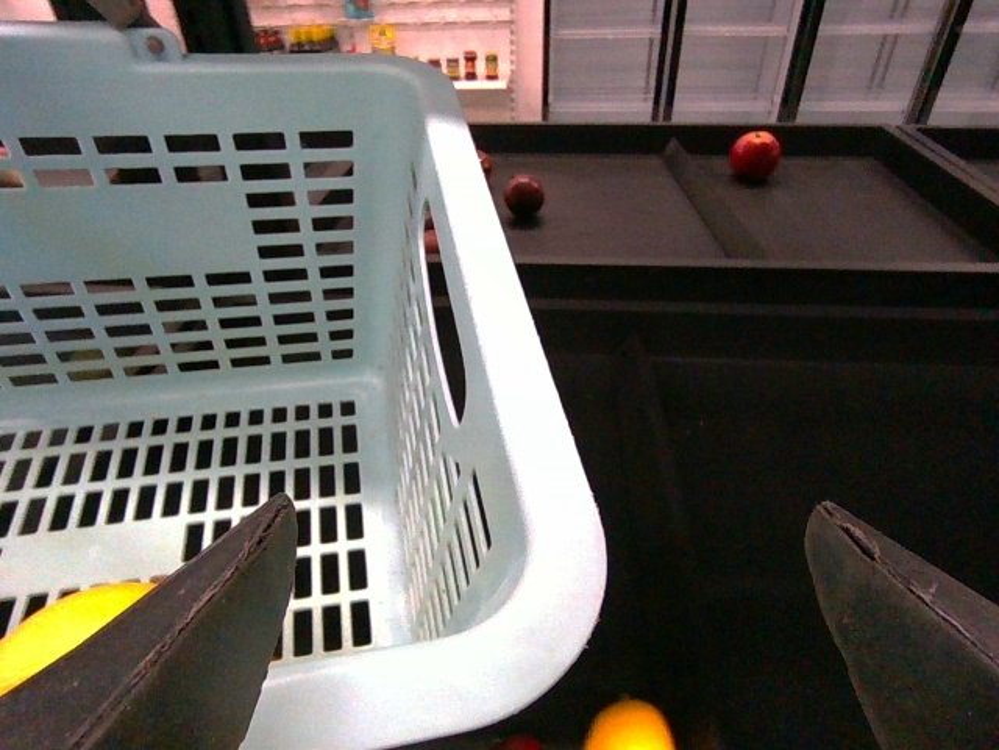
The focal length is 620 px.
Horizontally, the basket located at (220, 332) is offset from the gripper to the left.
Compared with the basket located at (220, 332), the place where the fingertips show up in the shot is lower.
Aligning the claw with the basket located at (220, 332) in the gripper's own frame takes 17 cm to the left and 8 cm down.
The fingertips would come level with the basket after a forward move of 24 cm.
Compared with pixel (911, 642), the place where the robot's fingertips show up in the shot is higher.
